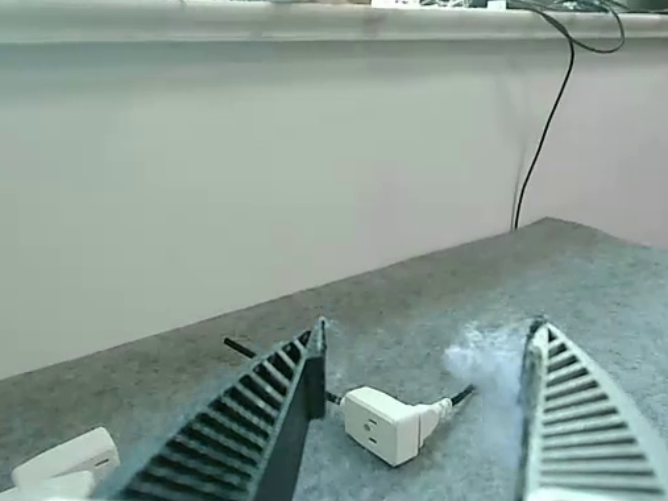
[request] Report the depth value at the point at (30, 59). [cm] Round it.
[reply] Its depth is about 43 cm.
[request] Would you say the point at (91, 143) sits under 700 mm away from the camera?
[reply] yes
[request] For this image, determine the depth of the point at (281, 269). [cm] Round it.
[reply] About 61 cm.
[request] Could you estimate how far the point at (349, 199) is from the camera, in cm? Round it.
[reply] I'd say 63 cm.
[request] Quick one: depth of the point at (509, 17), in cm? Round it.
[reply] 67 cm, roughly.
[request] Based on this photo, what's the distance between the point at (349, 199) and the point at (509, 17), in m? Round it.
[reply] Approximately 0.28 m.
